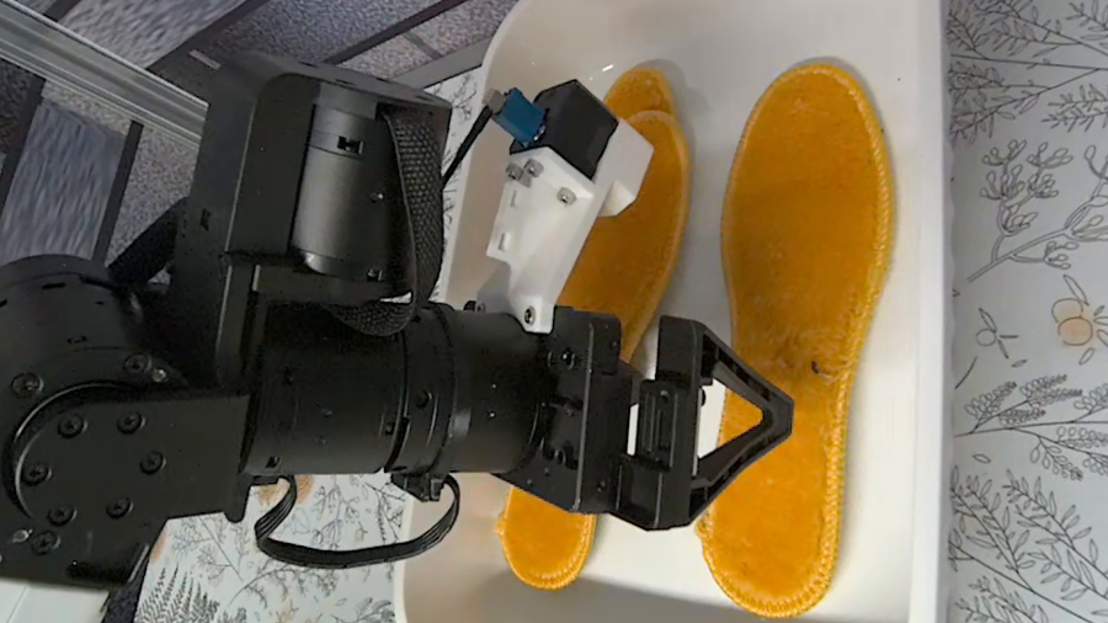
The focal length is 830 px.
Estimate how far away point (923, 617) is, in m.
0.244
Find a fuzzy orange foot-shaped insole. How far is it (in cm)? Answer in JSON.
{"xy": [805, 225], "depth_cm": 37.4}
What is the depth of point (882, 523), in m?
0.323
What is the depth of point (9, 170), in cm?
73.0
